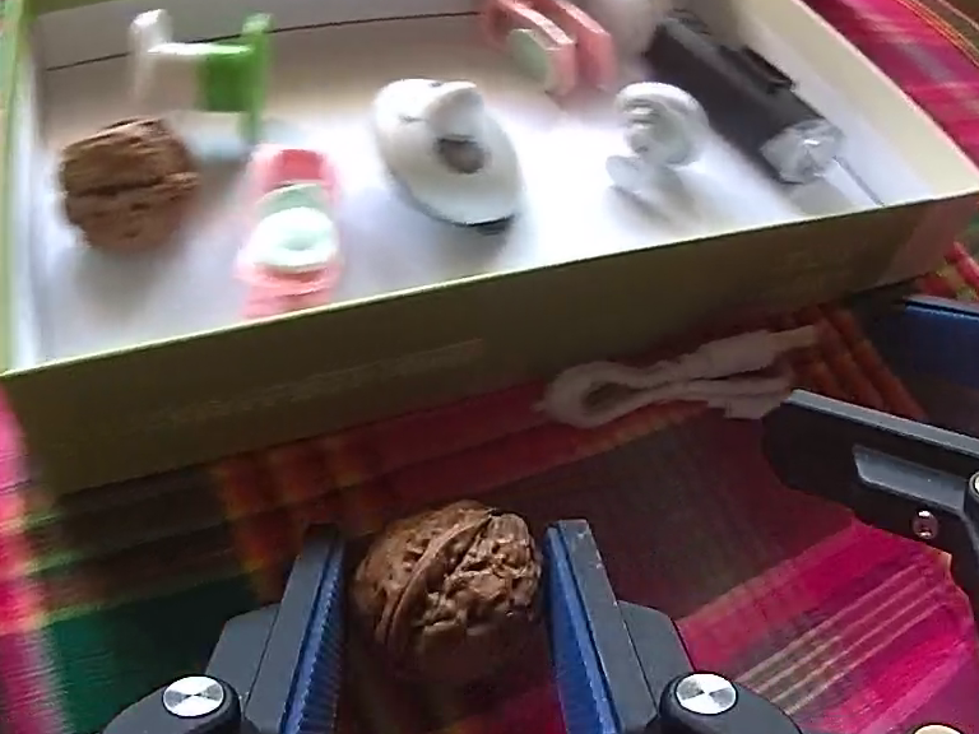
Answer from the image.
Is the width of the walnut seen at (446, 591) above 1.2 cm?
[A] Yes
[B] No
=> [A]
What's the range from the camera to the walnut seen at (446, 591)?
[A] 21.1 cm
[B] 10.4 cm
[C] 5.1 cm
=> [B]
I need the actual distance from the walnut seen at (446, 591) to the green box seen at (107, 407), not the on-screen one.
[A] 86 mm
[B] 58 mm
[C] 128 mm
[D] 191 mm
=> [B]
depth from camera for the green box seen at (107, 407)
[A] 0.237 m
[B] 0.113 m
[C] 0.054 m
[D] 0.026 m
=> [B]
